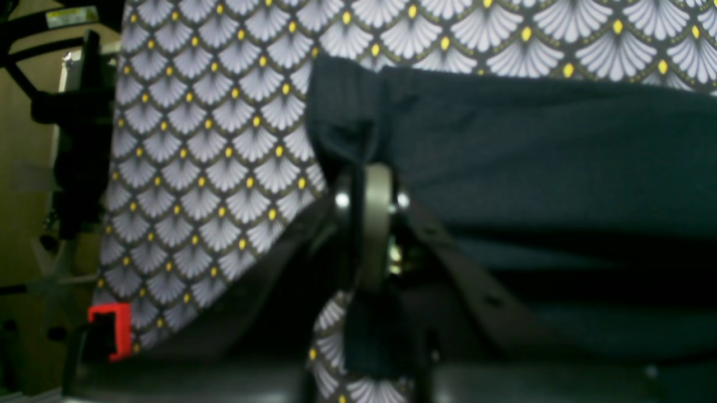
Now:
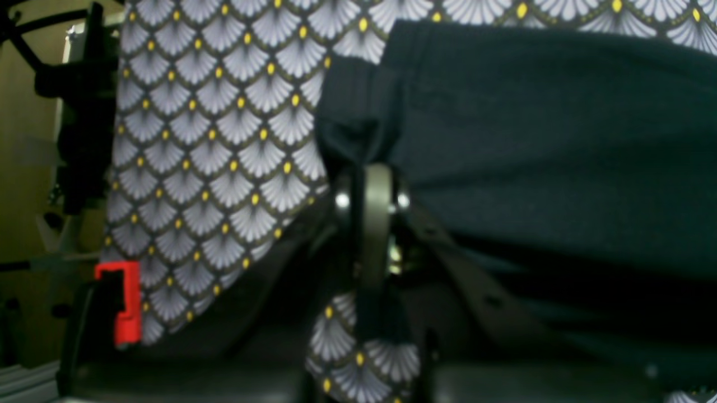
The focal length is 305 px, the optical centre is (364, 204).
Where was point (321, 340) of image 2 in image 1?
hidden
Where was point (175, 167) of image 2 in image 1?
[164, 212]
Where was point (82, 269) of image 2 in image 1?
[77, 292]
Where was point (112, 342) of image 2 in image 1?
hidden
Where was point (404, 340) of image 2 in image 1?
[381, 380]
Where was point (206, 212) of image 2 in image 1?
[194, 256]
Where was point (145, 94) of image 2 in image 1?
[135, 142]
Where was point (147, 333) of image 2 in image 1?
hidden
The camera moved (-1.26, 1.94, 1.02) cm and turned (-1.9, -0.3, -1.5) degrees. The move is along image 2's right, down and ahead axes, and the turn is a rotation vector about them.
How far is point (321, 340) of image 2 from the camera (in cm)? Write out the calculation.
Match in image 1: hidden, so can't triangulate
Depth ≈ 16.7 cm
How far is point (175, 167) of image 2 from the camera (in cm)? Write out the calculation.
Match in image 1: (164, 212)
Lens distortion: small
With the camera's turn undone = (164, 212) rotated by (1.9, 0.3, 1.5) degrees = (166, 197)
Shift in y = 197 - 167 = 30 px
Pixels from centre = 197 - 204 = -7 px
Depth = (focal length × move down - pixels from centre × move ahead) / shift = (305 × 1.94 - (-7) × 1.02) / 30 = (591.7 - (-7.14)) / 30 = 598.84 / 30 = 20.0 cm
